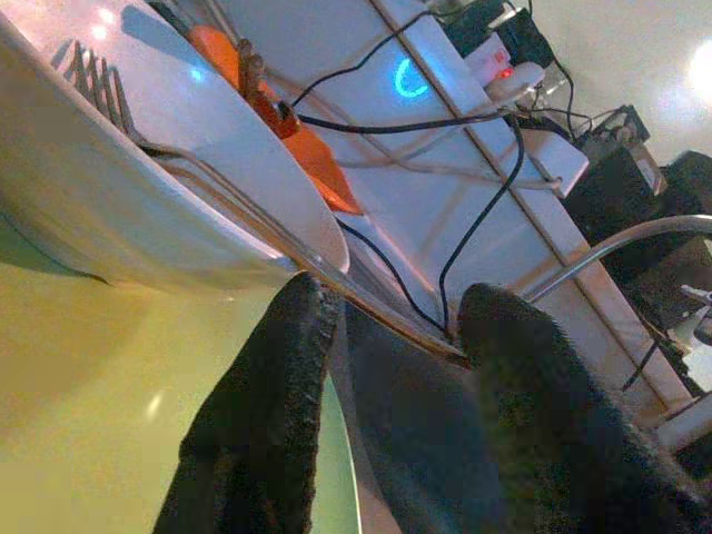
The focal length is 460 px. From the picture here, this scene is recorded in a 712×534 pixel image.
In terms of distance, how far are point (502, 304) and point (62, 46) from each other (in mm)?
177

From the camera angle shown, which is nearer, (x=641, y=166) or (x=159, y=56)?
(x=159, y=56)

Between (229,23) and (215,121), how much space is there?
1.022 ft

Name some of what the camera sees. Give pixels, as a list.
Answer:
- handle (334, 283)

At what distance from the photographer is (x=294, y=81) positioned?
47.6 cm

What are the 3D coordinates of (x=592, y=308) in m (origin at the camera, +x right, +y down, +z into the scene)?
(0.339, 0.058, 0.635)

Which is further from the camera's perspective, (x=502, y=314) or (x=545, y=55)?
(x=545, y=55)

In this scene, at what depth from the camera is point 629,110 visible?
72.6cm

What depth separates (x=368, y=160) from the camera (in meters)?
0.543

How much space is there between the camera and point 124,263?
12.6cm

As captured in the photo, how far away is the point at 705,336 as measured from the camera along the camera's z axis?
0.392 metres

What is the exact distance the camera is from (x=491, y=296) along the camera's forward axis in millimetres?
95

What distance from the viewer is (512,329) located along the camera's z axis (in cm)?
8.0

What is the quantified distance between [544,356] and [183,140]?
0.627 ft

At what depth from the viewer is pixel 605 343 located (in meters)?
0.657

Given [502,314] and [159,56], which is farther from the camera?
[159,56]

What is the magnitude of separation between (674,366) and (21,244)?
0.811 metres

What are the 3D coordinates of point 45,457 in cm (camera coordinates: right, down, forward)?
(-7.5, 4.6, 10.8)
